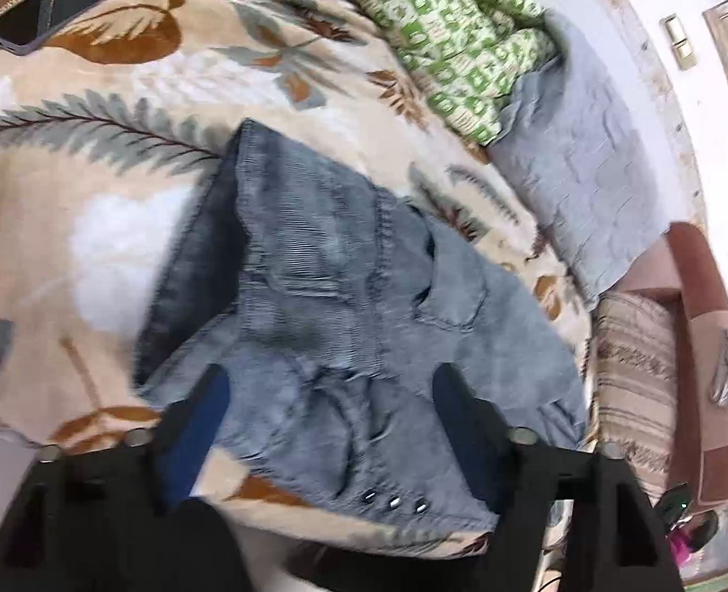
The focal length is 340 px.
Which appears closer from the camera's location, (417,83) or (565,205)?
(417,83)

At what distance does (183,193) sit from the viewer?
0.182 m

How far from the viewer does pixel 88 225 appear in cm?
13.7

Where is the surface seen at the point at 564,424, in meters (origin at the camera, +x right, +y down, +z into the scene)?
(0.295, 0.188, 0.406)

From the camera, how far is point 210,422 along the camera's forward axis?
0.086 m

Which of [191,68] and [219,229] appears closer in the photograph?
[219,229]

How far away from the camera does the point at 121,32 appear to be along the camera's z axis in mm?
150

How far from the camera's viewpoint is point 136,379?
134 mm

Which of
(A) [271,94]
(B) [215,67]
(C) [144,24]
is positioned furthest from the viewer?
(A) [271,94]

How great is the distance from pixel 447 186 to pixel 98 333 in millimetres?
411

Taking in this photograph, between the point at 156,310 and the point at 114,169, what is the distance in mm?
94

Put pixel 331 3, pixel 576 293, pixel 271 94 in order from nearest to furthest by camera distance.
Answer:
pixel 271 94
pixel 331 3
pixel 576 293

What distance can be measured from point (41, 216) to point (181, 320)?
0.343 feet

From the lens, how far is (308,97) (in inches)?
11.38

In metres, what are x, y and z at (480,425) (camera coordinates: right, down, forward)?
(0.031, 0.035, 0.082)

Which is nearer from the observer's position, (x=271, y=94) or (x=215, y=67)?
(x=215, y=67)

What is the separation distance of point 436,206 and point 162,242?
1.004ft

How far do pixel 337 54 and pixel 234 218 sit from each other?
0.273m

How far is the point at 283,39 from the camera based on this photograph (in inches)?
10.65

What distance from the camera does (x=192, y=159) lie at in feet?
0.626

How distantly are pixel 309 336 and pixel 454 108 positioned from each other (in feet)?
1.559

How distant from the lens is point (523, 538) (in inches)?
1.83

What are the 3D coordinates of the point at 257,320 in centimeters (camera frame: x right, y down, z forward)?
(-5.0, 1.2, 15.4)
